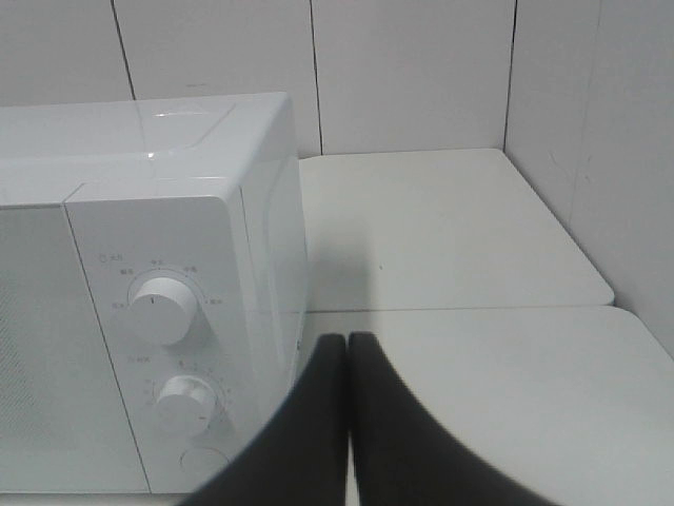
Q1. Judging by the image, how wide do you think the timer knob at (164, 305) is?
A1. It measures about 3.5 centimetres.

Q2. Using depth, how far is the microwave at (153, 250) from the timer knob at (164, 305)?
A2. About 3.2 centimetres apart.

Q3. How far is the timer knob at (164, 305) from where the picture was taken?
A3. 29.7 centimetres, roughly.

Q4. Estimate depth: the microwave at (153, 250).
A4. It's roughly 29.8 centimetres from the lens.

